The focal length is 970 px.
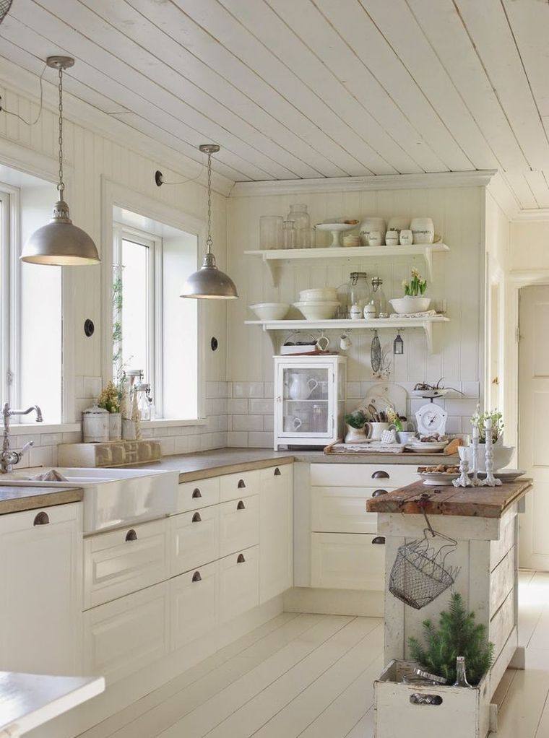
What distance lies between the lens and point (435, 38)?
3.63 metres

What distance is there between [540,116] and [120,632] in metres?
3.08

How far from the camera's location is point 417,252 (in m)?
5.79

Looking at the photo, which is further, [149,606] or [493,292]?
[493,292]

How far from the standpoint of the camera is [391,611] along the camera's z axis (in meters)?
3.48

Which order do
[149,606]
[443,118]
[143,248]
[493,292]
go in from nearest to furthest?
[149,606]
[443,118]
[143,248]
[493,292]

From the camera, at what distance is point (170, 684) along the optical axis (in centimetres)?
416

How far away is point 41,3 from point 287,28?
869 millimetres

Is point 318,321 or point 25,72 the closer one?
point 25,72

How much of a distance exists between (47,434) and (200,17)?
1.90 metres

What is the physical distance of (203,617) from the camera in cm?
437

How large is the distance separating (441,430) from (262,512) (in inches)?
51.8

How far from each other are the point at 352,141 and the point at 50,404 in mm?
2139

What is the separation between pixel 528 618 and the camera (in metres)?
5.53

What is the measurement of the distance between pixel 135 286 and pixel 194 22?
234 cm

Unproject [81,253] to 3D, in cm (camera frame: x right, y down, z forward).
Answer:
(-71, -42, 353)

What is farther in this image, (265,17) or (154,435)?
(154,435)

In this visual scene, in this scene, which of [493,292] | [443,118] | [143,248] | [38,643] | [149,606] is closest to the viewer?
[38,643]

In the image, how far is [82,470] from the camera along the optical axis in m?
4.12

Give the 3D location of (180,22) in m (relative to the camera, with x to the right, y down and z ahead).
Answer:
(-0.33, -1.24, 3.46)

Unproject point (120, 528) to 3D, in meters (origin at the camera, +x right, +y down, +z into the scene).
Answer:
(-0.58, 0.60, 3.66)

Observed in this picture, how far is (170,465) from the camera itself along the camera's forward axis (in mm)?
4676

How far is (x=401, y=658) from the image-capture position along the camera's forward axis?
3.47 m
